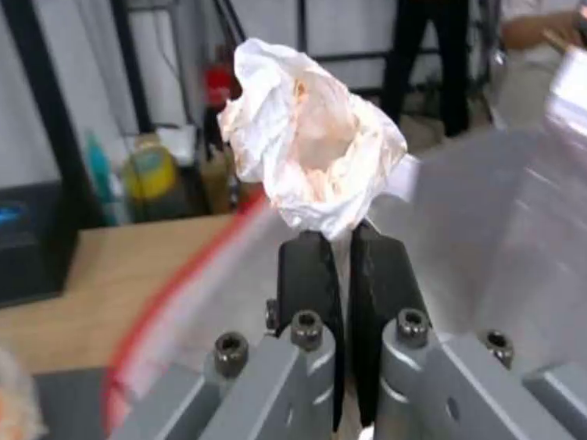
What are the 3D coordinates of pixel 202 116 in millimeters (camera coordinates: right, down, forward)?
(-517, -439, 2218)

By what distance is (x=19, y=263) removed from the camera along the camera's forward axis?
0.569 m

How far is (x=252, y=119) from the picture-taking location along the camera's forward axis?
0.426 ft

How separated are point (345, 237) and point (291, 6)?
267.7 cm

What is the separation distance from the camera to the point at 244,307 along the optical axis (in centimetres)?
23.9

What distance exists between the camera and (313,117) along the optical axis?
0.420 ft

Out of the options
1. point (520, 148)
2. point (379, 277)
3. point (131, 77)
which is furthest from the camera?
point (131, 77)

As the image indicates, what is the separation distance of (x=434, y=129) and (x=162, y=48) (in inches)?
65.96

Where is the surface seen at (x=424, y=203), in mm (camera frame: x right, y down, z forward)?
(95, -8, 277)

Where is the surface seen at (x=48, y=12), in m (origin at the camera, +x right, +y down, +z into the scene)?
(-0.580, -0.369, 0.924)

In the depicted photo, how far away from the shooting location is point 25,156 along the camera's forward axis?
2.675 ft

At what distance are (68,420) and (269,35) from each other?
245.8cm

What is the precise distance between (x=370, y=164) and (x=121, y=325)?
53.7 cm

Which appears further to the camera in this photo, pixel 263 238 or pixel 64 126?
pixel 64 126

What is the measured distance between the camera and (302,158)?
12.9 cm

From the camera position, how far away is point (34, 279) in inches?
22.99

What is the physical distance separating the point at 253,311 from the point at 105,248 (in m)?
0.525

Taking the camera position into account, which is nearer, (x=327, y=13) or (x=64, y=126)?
(x=64, y=126)

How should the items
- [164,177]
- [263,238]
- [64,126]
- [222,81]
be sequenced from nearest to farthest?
[263,238] → [64,126] → [164,177] → [222,81]

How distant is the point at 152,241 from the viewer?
68.7 cm

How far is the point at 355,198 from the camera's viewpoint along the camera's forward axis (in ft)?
0.399

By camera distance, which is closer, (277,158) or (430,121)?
(277,158)

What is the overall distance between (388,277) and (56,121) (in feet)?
2.698
